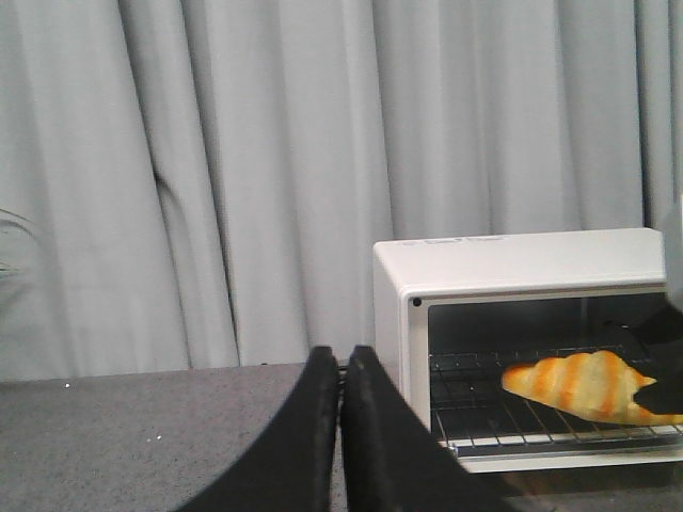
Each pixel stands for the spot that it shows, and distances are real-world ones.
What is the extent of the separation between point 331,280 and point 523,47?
0.424m

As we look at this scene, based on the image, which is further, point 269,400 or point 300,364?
point 300,364

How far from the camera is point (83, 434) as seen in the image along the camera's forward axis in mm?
633

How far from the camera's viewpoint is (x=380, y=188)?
2.456 ft

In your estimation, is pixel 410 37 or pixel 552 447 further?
pixel 410 37

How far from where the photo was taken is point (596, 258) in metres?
0.539

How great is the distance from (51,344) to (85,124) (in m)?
0.326

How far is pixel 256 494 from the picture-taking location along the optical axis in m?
0.062

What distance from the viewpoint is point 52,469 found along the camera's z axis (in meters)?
0.567

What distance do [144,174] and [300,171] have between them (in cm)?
21.4

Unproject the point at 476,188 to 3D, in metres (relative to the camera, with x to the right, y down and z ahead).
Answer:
(0.203, -0.070, 0.794)

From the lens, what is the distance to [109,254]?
0.750 metres

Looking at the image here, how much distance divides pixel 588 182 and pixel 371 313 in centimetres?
38.7

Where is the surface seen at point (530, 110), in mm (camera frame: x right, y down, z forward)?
(264, -174, 741)

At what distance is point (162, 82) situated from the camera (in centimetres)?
71.3

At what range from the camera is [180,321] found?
774mm

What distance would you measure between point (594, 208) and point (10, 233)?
33.75 inches

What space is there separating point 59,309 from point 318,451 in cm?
81.6

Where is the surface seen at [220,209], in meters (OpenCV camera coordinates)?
(-0.175, -0.036, 0.755)

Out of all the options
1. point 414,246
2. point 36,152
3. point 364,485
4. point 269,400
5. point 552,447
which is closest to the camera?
point 364,485

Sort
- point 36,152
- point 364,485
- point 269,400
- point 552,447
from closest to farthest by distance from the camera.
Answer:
point 364,485 < point 552,447 < point 269,400 < point 36,152

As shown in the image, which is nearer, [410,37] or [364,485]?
[364,485]

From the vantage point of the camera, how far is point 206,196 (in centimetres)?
73.5
